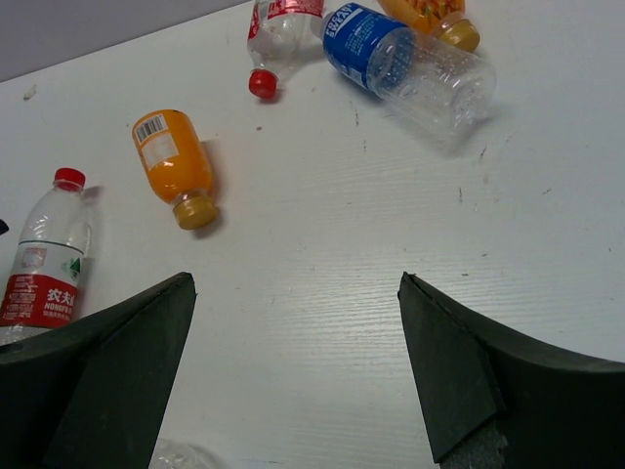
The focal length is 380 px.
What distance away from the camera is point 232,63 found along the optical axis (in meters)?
0.481

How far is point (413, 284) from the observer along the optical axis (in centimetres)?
13.1

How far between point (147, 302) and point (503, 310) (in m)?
0.257

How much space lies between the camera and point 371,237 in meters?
0.337

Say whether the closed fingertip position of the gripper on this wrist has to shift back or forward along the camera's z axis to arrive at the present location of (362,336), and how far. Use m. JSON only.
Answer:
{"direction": "forward", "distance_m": 0.160}

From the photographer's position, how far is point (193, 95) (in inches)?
19.11

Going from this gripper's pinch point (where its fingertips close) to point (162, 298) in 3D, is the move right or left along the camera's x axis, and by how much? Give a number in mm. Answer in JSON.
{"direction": "left", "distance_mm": 40}

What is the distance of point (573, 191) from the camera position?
0.293 meters

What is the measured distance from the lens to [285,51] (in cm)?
42.4

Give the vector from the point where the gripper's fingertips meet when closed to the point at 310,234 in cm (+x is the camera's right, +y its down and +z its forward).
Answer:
(0.4, -2.3, 21.0)

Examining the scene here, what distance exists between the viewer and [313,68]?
0.432 metres

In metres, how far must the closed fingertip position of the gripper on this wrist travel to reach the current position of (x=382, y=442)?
0.192

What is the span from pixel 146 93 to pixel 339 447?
19.46 inches

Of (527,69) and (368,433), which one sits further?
(527,69)

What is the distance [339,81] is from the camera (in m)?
0.413

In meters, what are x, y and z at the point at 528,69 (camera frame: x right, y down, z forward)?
(0.195, -0.154, 0.342)

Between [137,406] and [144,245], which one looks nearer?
[137,406]

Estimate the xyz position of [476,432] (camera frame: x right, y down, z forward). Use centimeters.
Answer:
(3.5, 4.1, 8.1)

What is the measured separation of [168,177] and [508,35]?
0.354m

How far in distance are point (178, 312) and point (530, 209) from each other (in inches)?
11.03

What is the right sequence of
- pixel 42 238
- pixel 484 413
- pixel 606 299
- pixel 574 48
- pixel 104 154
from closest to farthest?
1. pixel 484 413
2. pixel 606 299
3. pixel 574 48
4. pixel 42 238
5. pixel 104 154

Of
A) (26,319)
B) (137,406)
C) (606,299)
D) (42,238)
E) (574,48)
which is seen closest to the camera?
(137,406)

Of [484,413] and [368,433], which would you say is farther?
[368,433]

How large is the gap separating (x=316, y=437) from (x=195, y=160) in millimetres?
275

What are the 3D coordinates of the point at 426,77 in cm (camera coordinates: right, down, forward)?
(9.6, -13.8, 32.2)

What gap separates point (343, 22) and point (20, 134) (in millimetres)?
543

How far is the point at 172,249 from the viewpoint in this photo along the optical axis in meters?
0.408
